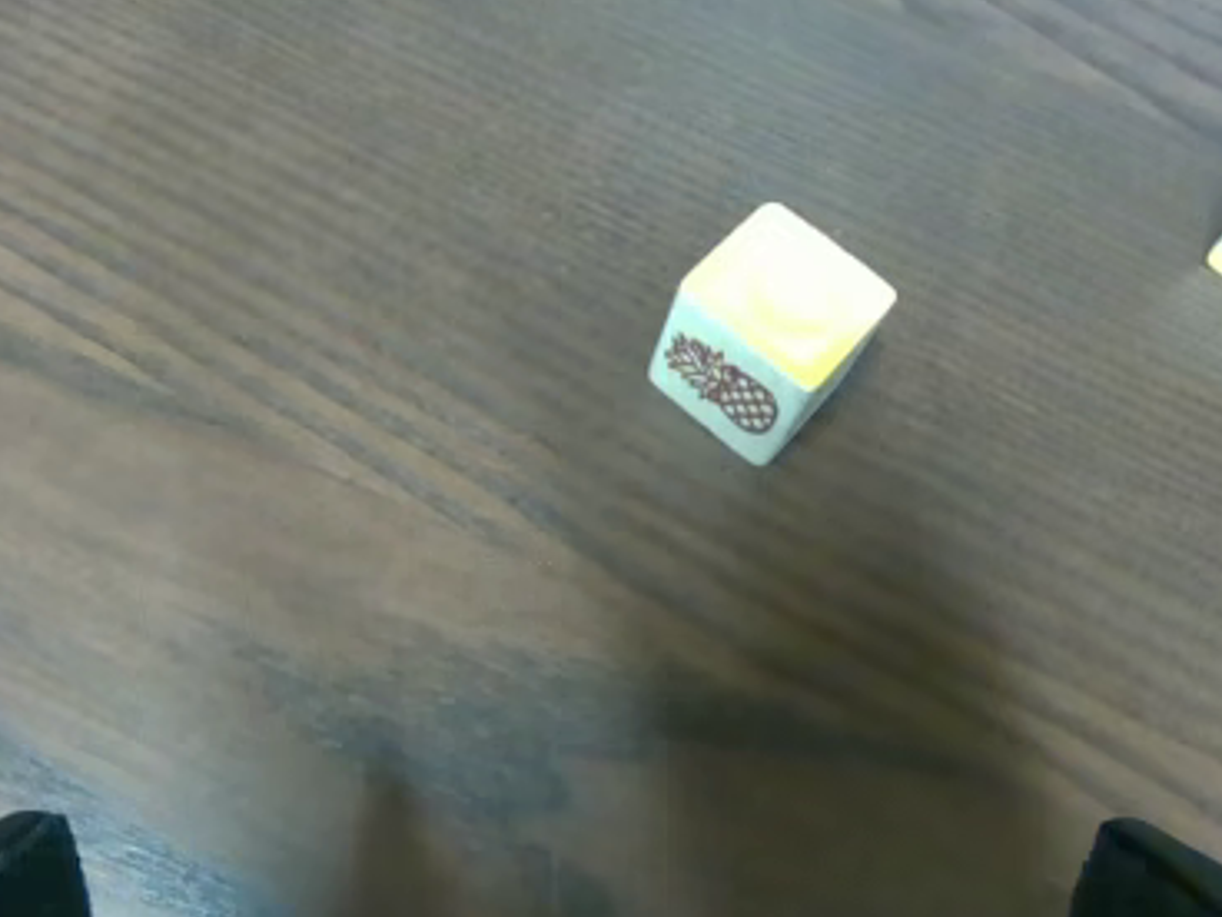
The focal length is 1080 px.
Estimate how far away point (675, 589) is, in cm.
19.3
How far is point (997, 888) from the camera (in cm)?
17.8
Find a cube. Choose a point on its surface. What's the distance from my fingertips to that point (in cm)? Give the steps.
Where the fingertips would meet: pixel (558, 875), depth ≈ 9.5 cm
Cube: pixel (778, 310), depth ≈ 18.3 cm
Ahead = object depth - fingertip depth = 18.3 - 9.5 = 8.8 cm
Right of the fingertips ≈ 3.6 cm
Down from the fingertips ≈ -6.5 cm
Distance = sqrt(ahead^2 + right^2 + down^2) = sqrt(8.8^2 + 3.6^2 + (-6.5)^2) = 11.5 cm
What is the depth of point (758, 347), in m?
0.182
